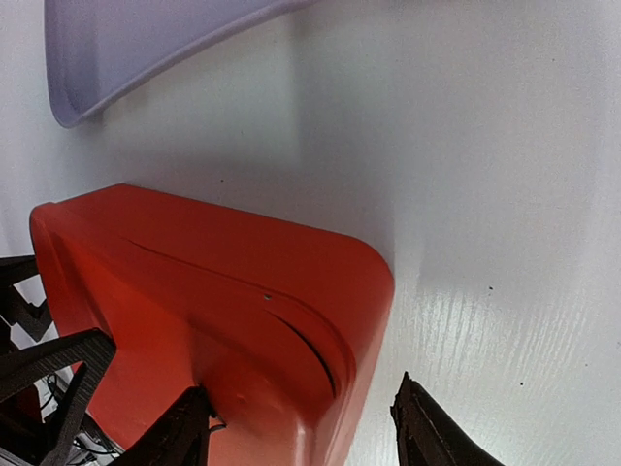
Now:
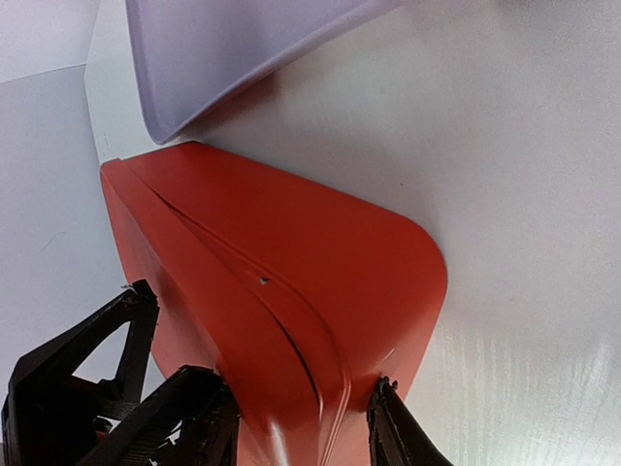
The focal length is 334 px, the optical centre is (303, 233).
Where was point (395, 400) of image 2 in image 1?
on the gripper
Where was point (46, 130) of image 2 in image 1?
out of view
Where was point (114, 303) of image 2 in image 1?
moved
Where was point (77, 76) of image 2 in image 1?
out of view
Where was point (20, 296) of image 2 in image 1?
out of view
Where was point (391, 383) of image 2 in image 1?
on the gripper
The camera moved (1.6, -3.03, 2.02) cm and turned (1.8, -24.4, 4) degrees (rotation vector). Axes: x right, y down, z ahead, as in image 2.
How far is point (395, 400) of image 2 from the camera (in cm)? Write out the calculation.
Match in image 1: it moves with the camera, so can't triangulate
Depth by eye: about 7.9 cm
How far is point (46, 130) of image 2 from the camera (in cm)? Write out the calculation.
Match in image 1: out of view, so can't triangulate
Depth by eye: about 53.1 cm
